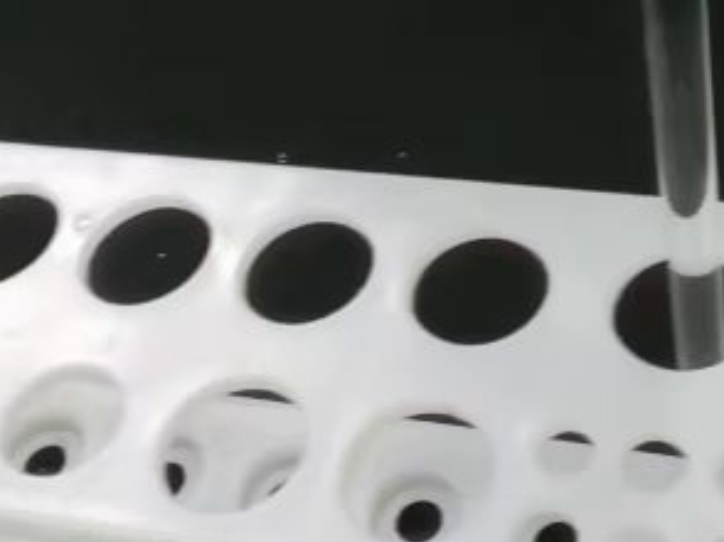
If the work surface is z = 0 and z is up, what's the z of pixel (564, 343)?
~8.9 centimetres
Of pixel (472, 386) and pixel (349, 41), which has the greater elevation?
Pixel (472, 386)
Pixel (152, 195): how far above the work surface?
~8.8 centimetres
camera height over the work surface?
~26.9 centimetres
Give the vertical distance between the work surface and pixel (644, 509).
~8.8 centimetres
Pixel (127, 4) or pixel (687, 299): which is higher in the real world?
Pixel (687, 299)
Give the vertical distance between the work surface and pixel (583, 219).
~8.9 centimetres
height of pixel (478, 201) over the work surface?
~8.8 centimetres
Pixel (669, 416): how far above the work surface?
~8.9 centimetres
